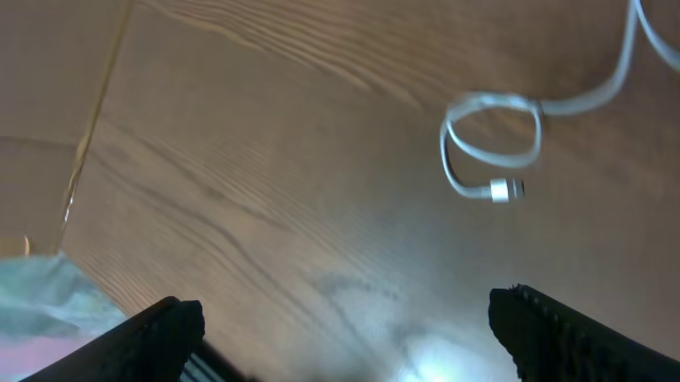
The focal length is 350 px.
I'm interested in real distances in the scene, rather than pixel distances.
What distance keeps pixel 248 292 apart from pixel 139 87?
1.188 ft

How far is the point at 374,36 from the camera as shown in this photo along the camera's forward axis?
1.203 feet

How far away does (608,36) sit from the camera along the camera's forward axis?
279 mm

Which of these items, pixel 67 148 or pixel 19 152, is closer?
pixel 19 152

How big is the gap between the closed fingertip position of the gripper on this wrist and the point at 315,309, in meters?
0.31

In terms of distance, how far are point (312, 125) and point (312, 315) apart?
217 millimetres

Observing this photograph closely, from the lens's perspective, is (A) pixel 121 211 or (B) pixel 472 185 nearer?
(B) pixel 472 185

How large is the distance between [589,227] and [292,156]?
0.30 meters

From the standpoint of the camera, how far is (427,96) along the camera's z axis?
1.118ft

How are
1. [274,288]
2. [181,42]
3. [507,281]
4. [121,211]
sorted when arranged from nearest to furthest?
[507,281] < [274,288] < [181,42] < [121,211]

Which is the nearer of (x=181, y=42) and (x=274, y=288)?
(x=274, y=288)

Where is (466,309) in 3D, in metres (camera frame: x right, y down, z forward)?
(0.116, 0.110, 0.321)

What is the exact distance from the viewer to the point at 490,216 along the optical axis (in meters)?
0.31

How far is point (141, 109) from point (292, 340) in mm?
410

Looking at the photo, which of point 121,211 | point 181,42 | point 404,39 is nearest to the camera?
point 404,39

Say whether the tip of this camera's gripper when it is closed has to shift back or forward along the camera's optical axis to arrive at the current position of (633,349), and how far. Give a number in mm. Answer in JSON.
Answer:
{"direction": "back", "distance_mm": 35}

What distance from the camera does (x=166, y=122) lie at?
0.50 meters

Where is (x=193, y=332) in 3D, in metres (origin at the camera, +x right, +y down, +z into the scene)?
(-0.043, 0.041, 0.099)

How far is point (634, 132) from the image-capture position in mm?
270

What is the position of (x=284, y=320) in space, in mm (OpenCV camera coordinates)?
(-69, 154, 408)

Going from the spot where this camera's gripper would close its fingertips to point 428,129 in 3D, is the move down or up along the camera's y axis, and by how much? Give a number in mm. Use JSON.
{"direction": "up", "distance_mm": 94}

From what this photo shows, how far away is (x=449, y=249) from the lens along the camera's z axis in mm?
329

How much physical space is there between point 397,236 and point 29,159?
581 mm

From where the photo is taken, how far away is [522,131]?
304mm

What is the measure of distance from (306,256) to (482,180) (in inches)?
8.11

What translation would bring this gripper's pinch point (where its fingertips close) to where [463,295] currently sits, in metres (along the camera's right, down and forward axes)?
(0.115, 0.064, 0.228)

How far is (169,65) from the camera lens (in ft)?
1.65
